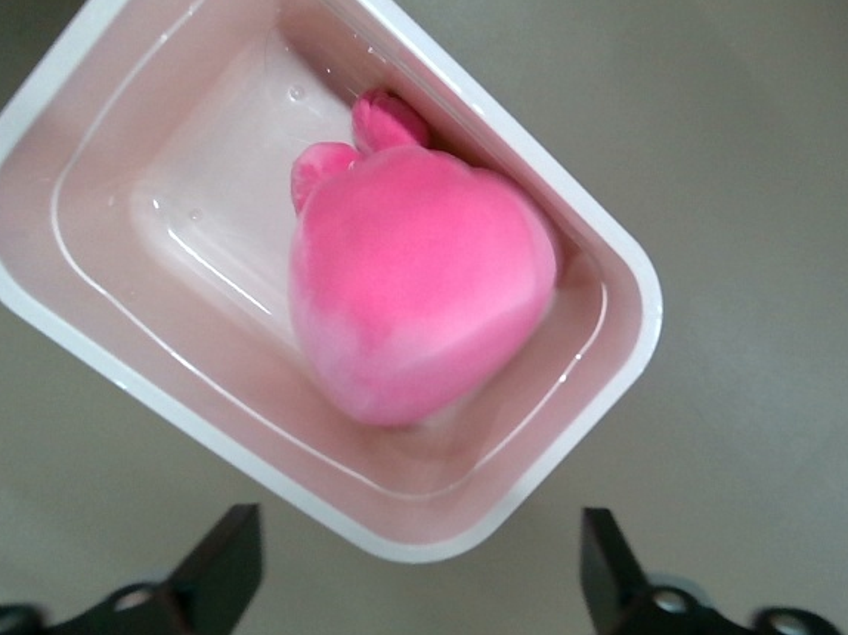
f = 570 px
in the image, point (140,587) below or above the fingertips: below
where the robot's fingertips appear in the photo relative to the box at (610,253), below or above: below
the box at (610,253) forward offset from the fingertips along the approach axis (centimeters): 17.0
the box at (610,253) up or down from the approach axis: up
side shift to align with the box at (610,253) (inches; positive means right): 3.7
